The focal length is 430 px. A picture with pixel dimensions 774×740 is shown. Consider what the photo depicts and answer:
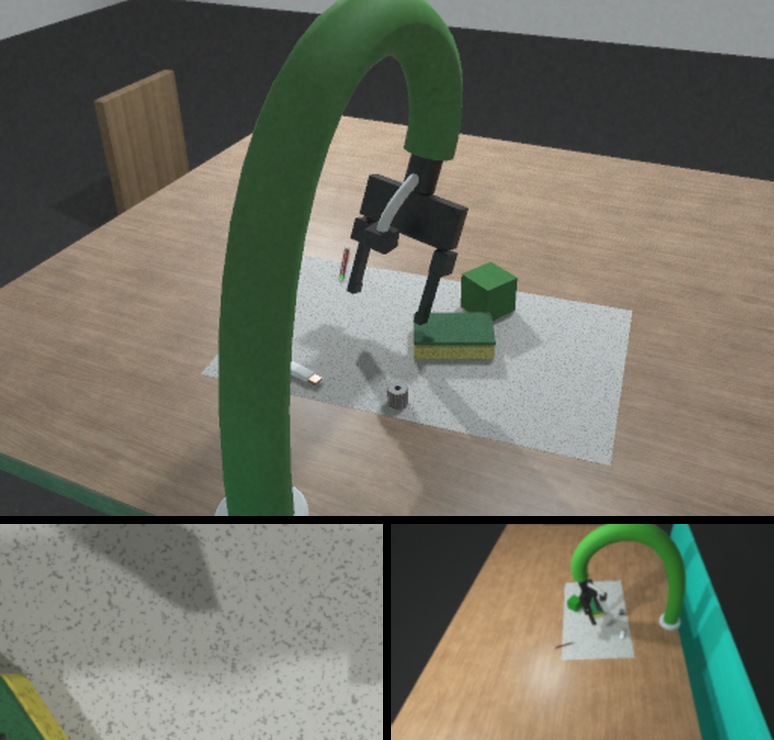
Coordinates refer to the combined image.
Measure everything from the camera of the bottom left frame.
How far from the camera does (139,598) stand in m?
0.147

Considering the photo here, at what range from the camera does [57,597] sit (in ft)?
0.477

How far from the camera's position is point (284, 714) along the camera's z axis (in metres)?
0.146

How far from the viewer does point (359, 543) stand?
15.3 centimetres

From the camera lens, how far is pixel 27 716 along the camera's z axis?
0.392 ft

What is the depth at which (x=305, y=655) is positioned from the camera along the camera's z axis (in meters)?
0.148

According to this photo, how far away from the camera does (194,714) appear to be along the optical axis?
145mm
